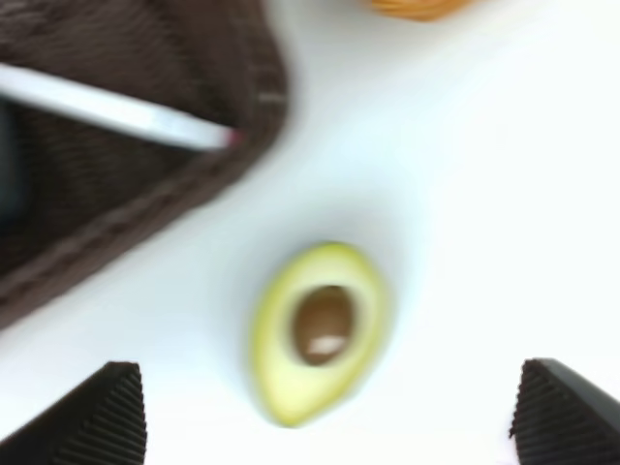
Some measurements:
The alignment correction needed for the blurred marker in the gripper frame is 10 centimetres to the left and 2 centimetres up.
